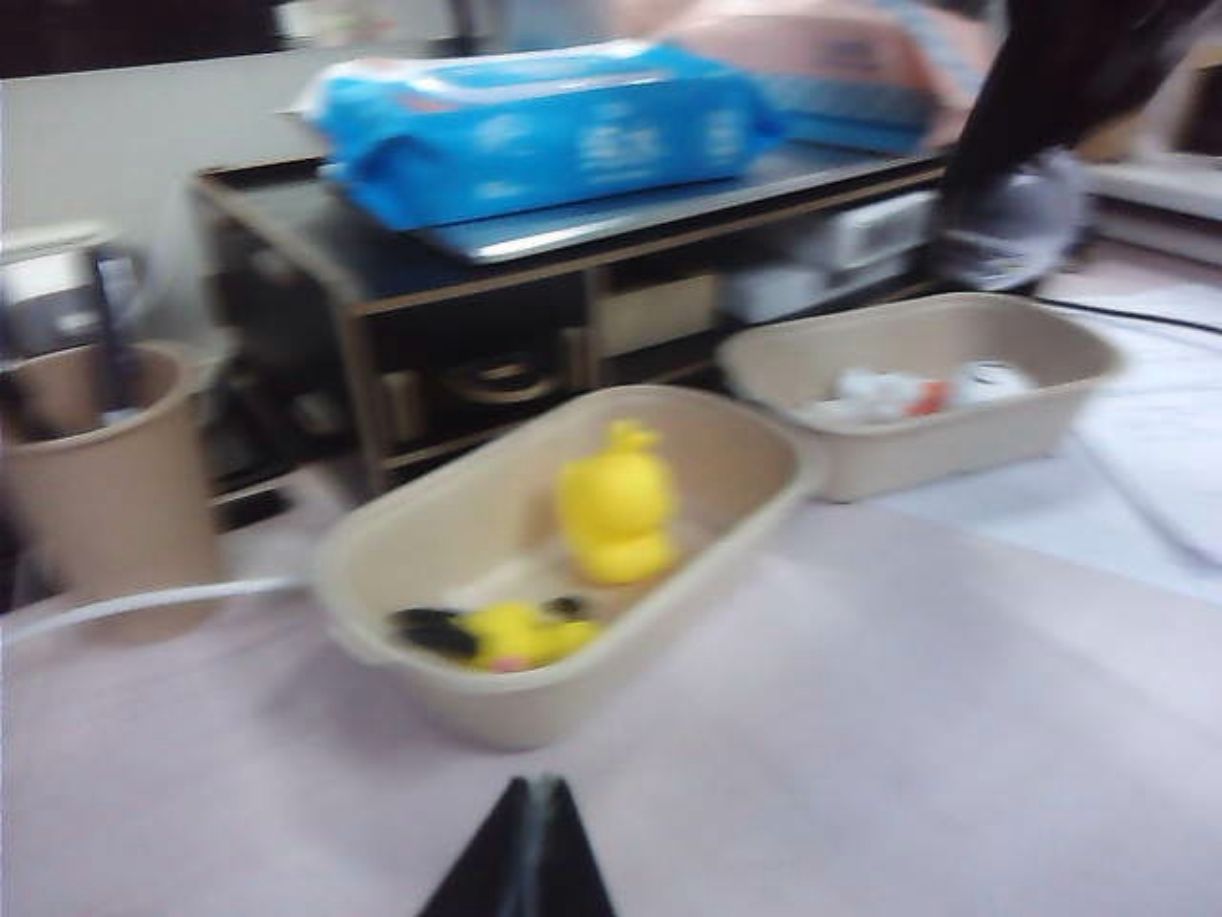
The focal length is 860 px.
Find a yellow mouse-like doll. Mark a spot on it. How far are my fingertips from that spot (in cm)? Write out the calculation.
Where the fingertips would meet: at (542, 808), depth ≈ 9.5 cm
Yellow mouse-like doll: at (617, 501), depth ≈ 32.3 cm
Ahead = object depth - fingertip depth = 32.3 - 9.5 = 22.8 cm
Right of the fingertips ≈ 0.6 cm
Down from the fingertips ≈ -2.3 cm
Distance = sqrt(ahead^2 + right^2 + down^2) = sqrt(22.8^2 + 0.6^2 + (-2.3)^2) = 22.9 cm
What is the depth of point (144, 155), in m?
0.460
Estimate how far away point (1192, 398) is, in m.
0.465
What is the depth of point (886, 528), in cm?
37.0
